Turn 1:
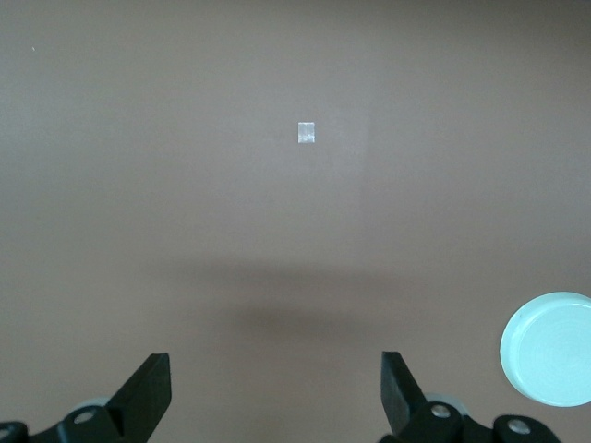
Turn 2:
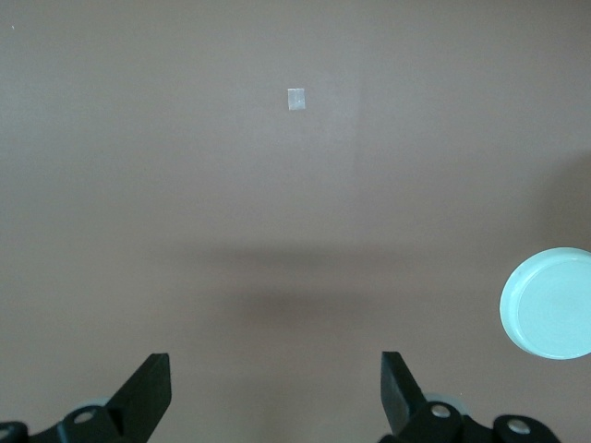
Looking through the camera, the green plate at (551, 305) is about 535 mm away.
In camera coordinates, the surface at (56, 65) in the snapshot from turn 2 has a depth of 523 mm.
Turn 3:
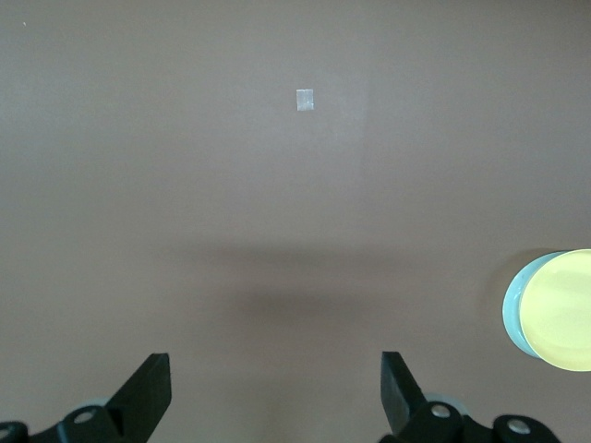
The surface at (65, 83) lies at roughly 530 mm from the camera.
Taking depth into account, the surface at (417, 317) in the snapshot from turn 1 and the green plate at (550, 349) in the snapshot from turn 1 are 200 mm apart.
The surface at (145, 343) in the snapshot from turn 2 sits 584 mm from the camera.
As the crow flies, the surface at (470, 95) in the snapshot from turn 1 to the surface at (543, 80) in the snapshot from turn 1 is 106 mm.
